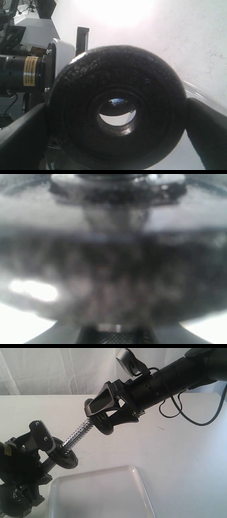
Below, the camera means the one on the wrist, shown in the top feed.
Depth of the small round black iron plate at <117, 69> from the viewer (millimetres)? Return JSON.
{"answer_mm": 93}

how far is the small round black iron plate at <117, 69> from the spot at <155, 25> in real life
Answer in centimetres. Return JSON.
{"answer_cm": 36}

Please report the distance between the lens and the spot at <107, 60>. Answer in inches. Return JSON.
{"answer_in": 4}

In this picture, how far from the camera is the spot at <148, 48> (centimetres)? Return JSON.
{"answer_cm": 42}

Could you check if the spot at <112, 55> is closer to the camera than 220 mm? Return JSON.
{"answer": true}

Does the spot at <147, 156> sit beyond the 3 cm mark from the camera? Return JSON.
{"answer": true}

